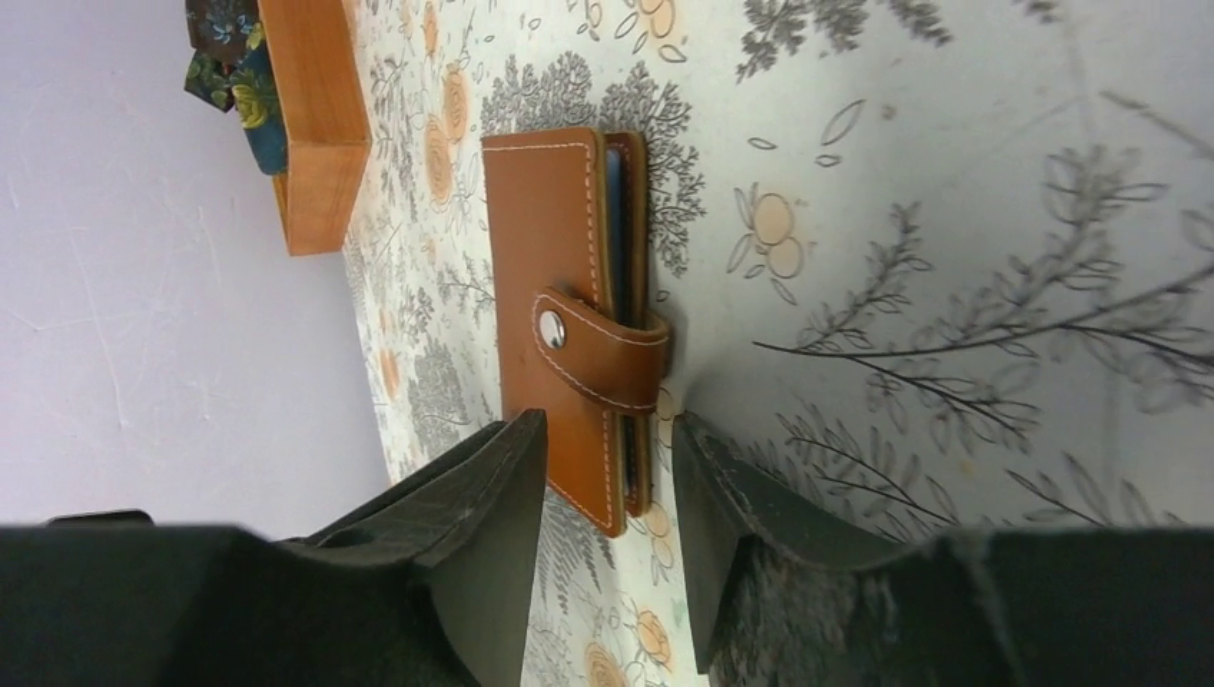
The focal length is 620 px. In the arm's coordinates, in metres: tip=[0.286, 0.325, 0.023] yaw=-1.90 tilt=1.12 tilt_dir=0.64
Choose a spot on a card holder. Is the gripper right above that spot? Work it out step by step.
Card holder: pixel (583, 339)
Where the gripper would land: (612, 425)
Error right in the image ~ -0.008 m
Error up in the image ~ 0.020 m
Image right, in the arm's axes = (cos(yaw), sin(yaw)) = (cos(-1.90), sin(-1.90)) = (-0.323, -0.946)
Image up, in the arm's axes = (-sin(yaw), cos(yaw)) = (0.946, -0.323)
Move = error right * image right + error up * image up = -0.008 * (-0.323, -0.946) + 0.020 * (0.946, -0.323) = (0.022, 0.001) m
New position = tip + move = (0.286, 0.325) + (0.022, 0.001) = (0.308, 0.326) m
Distance to move = sqrt(0.022**2 + 0.001**2) = 0.022 m
Lined up (within 0.02 m)? 0.022 >= 0.02, so no
